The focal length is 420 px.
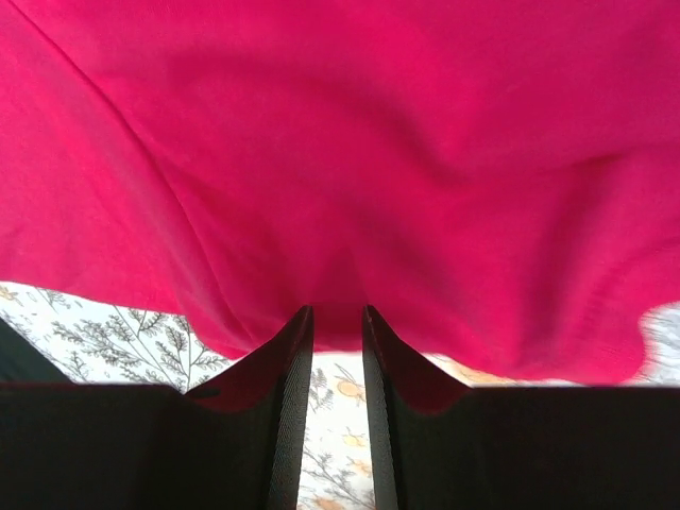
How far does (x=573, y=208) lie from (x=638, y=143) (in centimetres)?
2.3

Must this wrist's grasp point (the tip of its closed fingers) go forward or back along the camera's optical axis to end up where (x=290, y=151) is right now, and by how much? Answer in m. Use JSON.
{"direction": "back", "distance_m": 0.019}

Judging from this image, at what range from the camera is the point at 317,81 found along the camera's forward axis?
116mm

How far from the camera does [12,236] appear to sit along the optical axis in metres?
0.18

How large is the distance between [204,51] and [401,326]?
0.376ft

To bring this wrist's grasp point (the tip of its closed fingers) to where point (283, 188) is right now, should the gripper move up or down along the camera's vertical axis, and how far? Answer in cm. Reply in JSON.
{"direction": "up", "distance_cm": 4.3}

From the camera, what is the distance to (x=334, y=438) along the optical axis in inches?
9.10

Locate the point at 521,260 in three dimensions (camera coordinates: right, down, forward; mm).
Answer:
(60, 0, 137)

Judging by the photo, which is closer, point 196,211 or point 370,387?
point 370,387

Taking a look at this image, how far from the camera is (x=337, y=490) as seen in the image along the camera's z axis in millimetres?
271

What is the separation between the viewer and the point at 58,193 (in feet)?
0.53

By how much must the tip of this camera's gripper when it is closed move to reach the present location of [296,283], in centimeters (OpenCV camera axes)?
(-1.5, -1.0, 1.3)

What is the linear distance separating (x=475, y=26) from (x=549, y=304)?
9.2 centimetres

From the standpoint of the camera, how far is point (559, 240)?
5.11 inches

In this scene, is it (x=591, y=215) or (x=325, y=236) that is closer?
(x=591, y=215)

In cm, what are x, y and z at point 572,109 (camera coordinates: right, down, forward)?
(6.1, -4.0, 10.9)

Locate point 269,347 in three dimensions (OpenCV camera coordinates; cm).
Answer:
(-1.7, 2.1, 10.2)

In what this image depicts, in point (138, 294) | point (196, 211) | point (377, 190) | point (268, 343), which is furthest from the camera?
point (138, 294)

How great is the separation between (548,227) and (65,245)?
19.0 centimetres

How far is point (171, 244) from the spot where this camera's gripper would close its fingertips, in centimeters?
7.0

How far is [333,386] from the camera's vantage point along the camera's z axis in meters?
0.20

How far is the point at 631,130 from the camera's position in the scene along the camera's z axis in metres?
0.11

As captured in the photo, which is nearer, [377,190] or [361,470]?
[377,190]

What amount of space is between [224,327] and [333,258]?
0.201ft

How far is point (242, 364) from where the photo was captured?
91 mm

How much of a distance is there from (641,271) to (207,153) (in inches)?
5.69

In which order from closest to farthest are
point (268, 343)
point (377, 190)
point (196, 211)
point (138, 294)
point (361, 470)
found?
point (268, 343), point (377, 190), point (196, 211), point (138, 294), point (361, 470)
